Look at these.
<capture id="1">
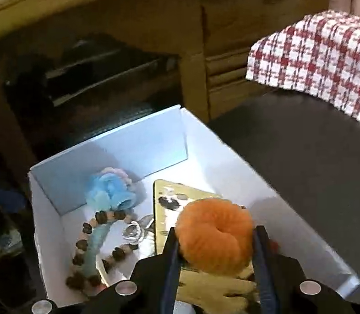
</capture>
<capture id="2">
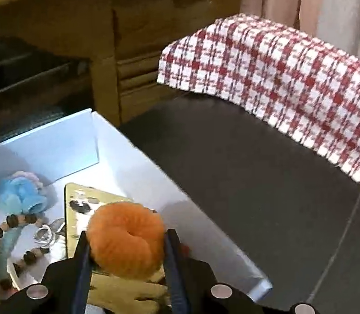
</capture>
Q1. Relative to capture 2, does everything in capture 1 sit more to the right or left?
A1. right

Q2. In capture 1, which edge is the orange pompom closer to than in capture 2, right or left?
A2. right

